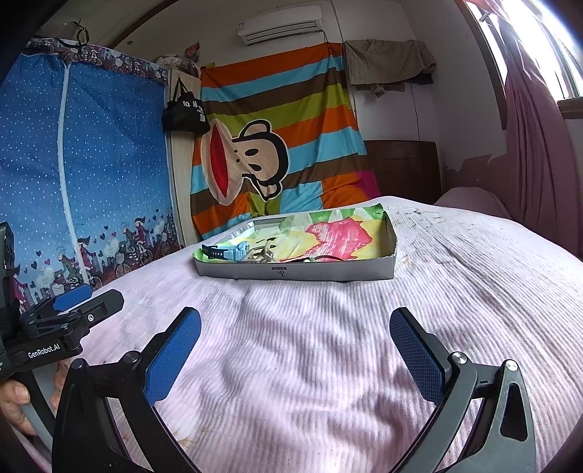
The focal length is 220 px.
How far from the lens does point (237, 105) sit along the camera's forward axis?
1.549 metres

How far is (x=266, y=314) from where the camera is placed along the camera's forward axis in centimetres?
26.0

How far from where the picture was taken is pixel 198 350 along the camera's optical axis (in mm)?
226

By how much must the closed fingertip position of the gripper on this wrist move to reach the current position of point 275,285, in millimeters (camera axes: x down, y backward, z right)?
(22, -192, -26)

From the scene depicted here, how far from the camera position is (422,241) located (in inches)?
14.16

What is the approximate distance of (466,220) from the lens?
367mm

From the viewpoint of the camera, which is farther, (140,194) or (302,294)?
(140,194)

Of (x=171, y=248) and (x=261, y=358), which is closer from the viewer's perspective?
(x=261, y=358)

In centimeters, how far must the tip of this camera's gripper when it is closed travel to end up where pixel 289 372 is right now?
10.2

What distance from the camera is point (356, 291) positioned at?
27.0 cm

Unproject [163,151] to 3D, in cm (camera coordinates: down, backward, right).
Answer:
(-58.7, -114.7, -81.2)

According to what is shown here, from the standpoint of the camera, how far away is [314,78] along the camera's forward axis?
4.814 feet

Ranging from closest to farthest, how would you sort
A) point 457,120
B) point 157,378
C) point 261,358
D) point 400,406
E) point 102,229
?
point 157,378 < point 400,406 < point 261,358 < point 102,229 < point 457,120

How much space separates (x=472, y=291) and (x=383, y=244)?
0.656 feet

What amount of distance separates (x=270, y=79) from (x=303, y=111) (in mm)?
435

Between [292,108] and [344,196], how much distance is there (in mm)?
867

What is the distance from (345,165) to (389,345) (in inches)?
58.51

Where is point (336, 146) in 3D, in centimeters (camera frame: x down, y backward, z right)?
(-71.4, -148.6, 31.1)

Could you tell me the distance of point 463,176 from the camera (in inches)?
45.91

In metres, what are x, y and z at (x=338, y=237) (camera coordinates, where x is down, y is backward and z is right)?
(-0.017, -0.461, 0.094)

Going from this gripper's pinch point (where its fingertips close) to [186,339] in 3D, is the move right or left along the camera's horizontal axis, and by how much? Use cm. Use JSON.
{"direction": "left", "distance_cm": 5.2}

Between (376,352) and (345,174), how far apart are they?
1.456 meters

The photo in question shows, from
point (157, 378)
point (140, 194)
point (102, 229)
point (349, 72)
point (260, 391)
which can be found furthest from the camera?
point (349, 72)

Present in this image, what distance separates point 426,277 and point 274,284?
215 millimetres

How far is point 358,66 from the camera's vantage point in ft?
4.327

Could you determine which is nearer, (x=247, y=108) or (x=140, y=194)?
(x=140, y=194)

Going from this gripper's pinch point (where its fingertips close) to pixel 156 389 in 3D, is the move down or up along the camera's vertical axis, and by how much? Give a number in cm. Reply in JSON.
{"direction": "down", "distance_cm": 1.7}
